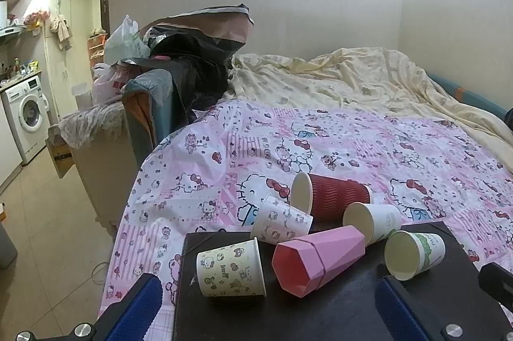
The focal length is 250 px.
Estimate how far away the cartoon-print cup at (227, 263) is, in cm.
27.5
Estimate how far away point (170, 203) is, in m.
0.400
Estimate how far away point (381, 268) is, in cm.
33.7
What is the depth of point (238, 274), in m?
0.254
